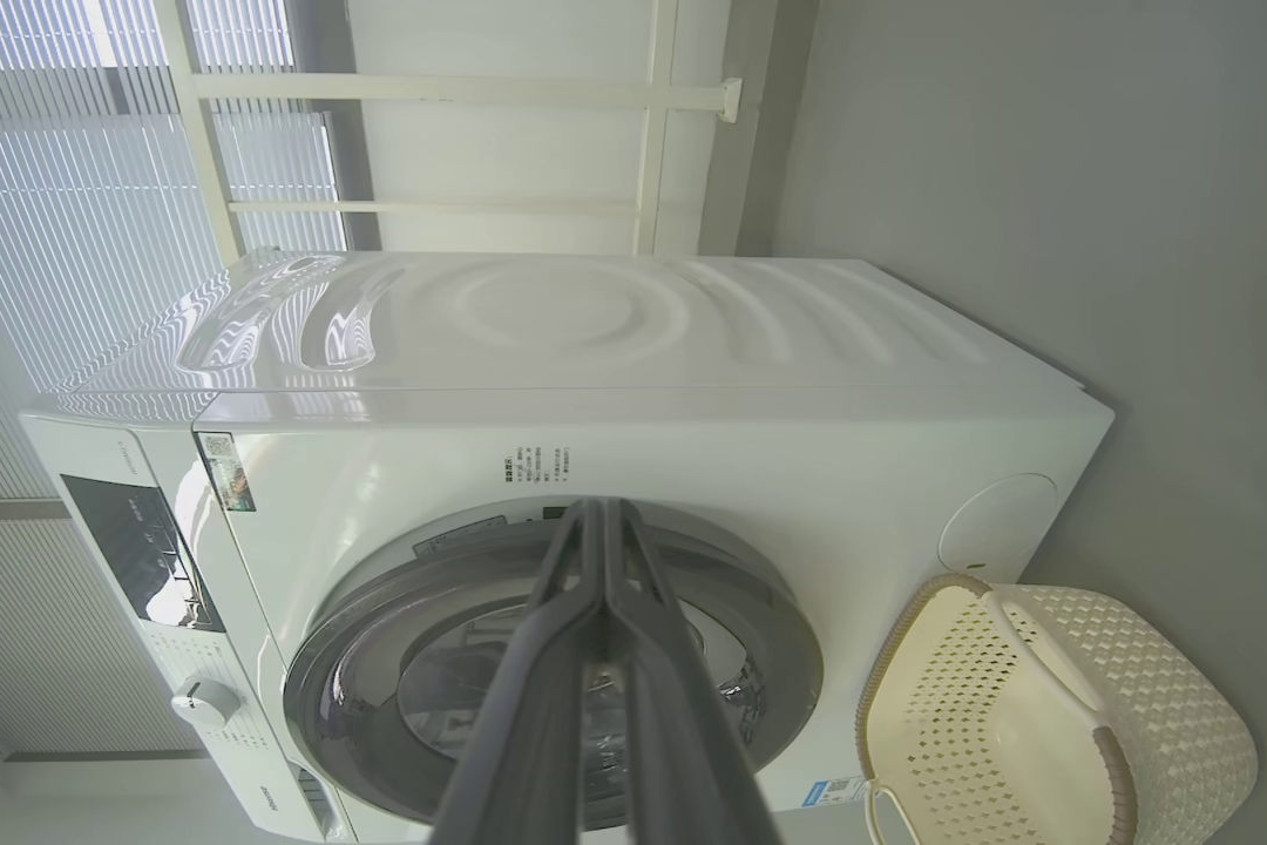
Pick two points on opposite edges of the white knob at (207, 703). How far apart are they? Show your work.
True span ≈ 5.3 cm
Opposite edges: (181, 686), (230, 718)
Apparent span = √((230 - 181)² + (718 - 686)²) = 59 px
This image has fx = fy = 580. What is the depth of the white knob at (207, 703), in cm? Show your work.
Distance = focal length × true span / apparent span = 580 × 5.3 / 59 = 52.1 cm
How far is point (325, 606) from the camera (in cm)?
47.1
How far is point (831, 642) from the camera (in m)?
0.559
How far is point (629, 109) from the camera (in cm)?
111.4
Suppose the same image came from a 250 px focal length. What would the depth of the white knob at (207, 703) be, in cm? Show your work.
Distance = focal length × true span / apparent span = 250 × 5.3 / 59 = 22.5 cm
